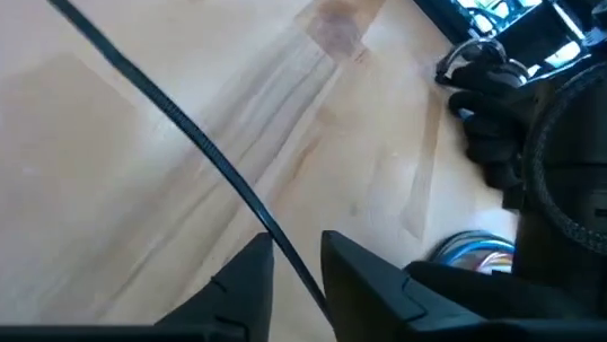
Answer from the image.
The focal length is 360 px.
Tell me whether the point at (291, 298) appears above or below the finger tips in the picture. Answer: below
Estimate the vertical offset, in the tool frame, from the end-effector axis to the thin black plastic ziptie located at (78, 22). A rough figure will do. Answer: up: 7 centimeters
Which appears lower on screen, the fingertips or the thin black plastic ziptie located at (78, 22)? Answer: the fingertips
